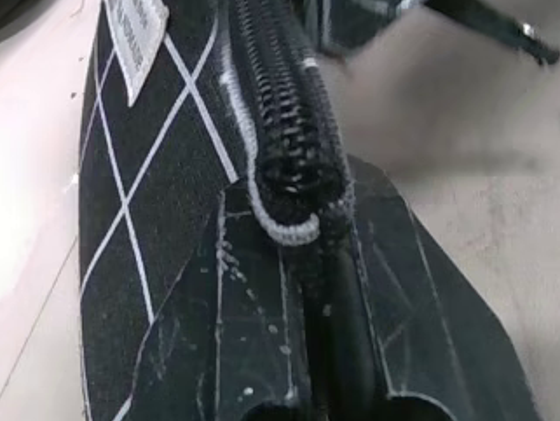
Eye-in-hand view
How far is the zipper @ (x=269, y=77) from the surface at (x=299, y=130)? Roughly is fine.
1 centimetre
Tell me the distance from the camera to the zipper @ (x=269, y=77). Roughly is fine.
8 centimetres
distance camera the surface at (x=47, y=334)
Roughly is fine.
20 centimetres
